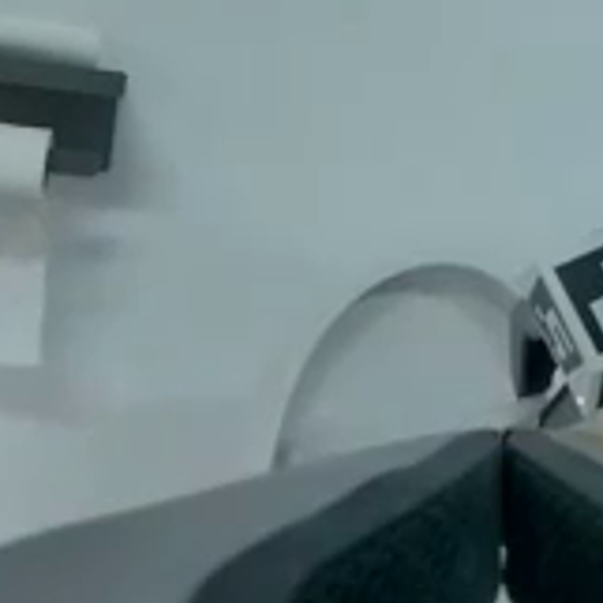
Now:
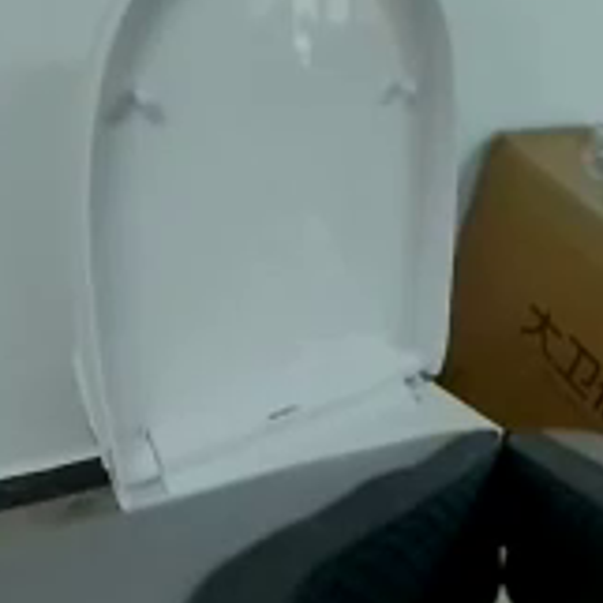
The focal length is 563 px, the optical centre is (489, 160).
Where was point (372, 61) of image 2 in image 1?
[482, 384]
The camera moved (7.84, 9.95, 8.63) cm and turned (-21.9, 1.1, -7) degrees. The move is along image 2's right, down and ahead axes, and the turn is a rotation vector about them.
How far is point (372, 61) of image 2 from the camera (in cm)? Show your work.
Match in image 1: (482, 384)
Lens distortion: too large to triangulate
Estimated depth ≈ 53.6 cm
